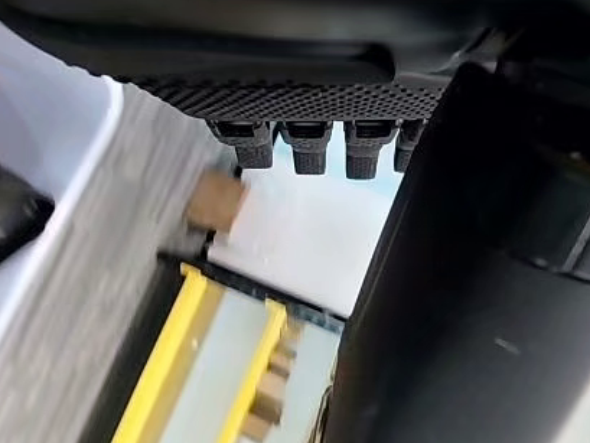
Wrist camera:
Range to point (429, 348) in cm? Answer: 6.8
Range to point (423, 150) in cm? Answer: 6.6
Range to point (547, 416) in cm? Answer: 6.7
